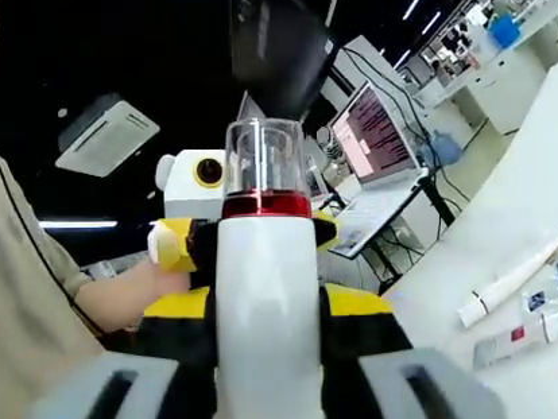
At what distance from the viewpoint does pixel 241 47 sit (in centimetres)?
74.1

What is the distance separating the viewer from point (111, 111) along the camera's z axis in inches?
79.01

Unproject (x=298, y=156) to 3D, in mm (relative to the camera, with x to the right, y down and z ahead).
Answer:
(8, -21, 111)

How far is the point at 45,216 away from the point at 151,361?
13.167 ft

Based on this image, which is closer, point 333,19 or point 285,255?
point 285,255

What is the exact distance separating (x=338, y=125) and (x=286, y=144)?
29.61 inches

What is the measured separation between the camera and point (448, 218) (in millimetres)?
701

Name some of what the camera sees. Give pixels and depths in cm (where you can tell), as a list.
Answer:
- dark monitor (276, 41): 54.1 cm
- clear cap (266, 158)
- tall white bottle (267, 353): 8.9 cm
- smaller red-and-white tube (523, 337)
- white tube (512, 279)
- lit laptop screen (375, 131): 62.9 cm

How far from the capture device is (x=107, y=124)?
2.121m

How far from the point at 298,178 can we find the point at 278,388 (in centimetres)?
8.0

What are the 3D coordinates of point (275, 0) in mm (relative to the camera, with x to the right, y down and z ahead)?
(-4, -394, 432)

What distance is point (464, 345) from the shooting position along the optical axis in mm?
260

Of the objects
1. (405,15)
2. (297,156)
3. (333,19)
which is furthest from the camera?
(405,15)

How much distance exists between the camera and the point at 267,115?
0.963m

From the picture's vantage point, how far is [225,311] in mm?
93

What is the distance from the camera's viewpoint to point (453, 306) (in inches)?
13.30

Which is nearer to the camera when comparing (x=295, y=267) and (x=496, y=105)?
(x=295, y=267)

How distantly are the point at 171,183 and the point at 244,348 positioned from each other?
0.168m
